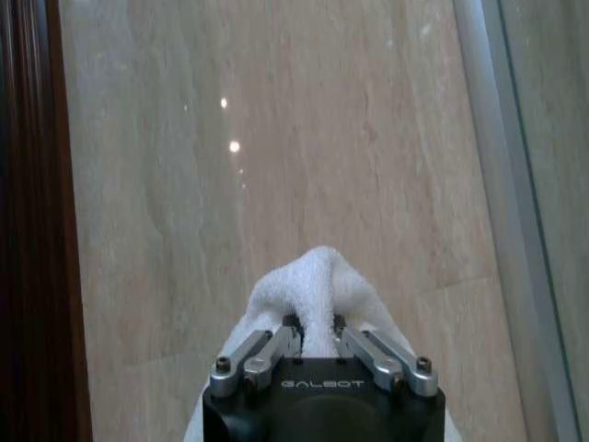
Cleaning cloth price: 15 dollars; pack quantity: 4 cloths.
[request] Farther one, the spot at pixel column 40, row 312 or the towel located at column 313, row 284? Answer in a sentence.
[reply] Between the spot at pixel column 40, row 312 and the towel located at column 313, row 284, the more distant from the lens is the spot at pixel column 40, row 312.
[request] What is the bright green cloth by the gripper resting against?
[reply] The cloth is white, not green.
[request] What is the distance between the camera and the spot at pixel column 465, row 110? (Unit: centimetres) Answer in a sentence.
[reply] Relative to the camera, the spot at pixel column 465, row 110 sits at a depth of 35.6 cm.
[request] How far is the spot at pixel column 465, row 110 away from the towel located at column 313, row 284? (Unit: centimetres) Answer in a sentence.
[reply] A string stretched from the spot at pixel column 465, row 110 to the towel located at column 313, row 284 would measure 29.3 cm.
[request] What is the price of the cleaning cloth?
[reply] 15 dollars
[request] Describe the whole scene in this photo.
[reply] A black and silver gripper holds a white, fluffy cloth in front of a shiny beige, stone-like surface. Dark brown wood runs along the left edge, and a grey metal strip runs along the right with a glassy area beyond it. Small bright spots of light reflect off the polished surface.
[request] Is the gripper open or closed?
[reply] Closed on the fabric
